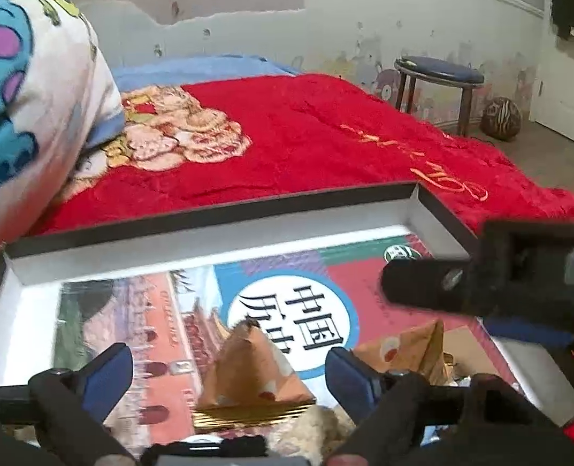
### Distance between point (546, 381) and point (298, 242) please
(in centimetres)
19.2

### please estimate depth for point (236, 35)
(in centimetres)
105.2

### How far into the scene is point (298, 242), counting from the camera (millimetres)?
283

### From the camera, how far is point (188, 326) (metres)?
0.220

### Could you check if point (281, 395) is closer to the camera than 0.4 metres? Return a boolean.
true

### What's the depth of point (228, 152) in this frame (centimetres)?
40.8

